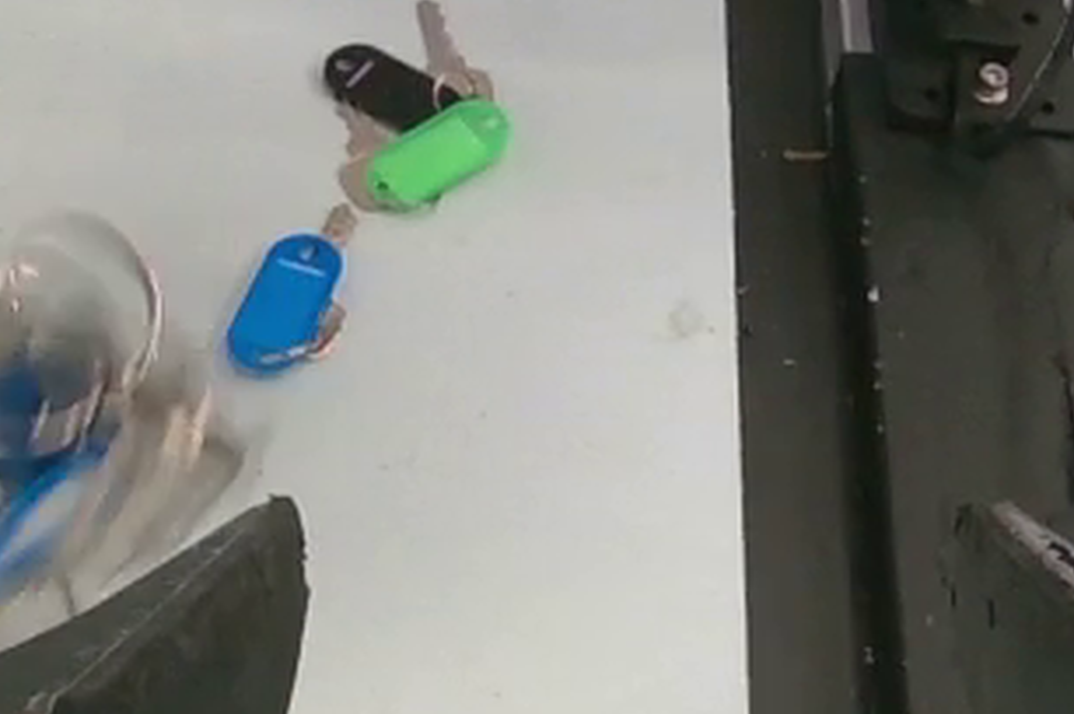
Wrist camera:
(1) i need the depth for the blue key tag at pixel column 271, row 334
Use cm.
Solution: 39cm.
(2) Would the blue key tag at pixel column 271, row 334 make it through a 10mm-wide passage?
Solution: Nope
